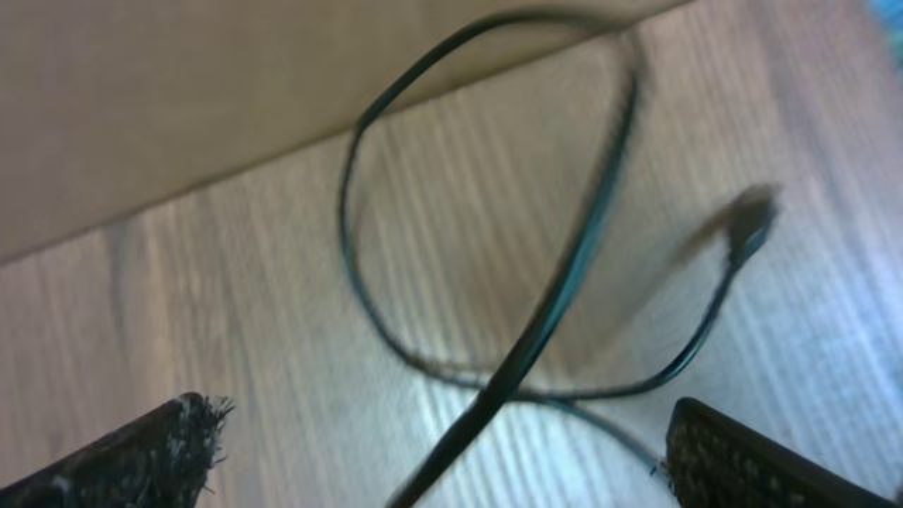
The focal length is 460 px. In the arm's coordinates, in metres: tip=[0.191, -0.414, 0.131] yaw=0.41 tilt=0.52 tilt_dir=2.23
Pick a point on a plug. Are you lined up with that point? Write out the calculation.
Plug: at (754, 212)
Spot straight below the gripper: (486, 342)
Offset right in the picture ≈ 0.126 m
Offset up in the picture ≈ 0.064 m
Picture right, in the arm's axes = (cos(yaw), sin(yaw)) = (cos(0.41), sin(0.41)) = (0.917, 0.399)
Picture up, in the arm's axes = (-sin(yaw), cos(yaw)) = (-0.399, 0.917)
Move = offset right × picture right + offset up × picture up = 0.126 × (0.917, 0.399) + 0.064 × (-0.399, 0.917) = (0.090, 0.109) m
Target = tip + move = (0.191, -0.414) + (0.090, 0.109) = (0.281, -0.305) m
Distance to move = √(0.090² + 0.109²) = 0.141 m
Lined up (within 0.02 m)? 0.141 ≥ 0.02, so no
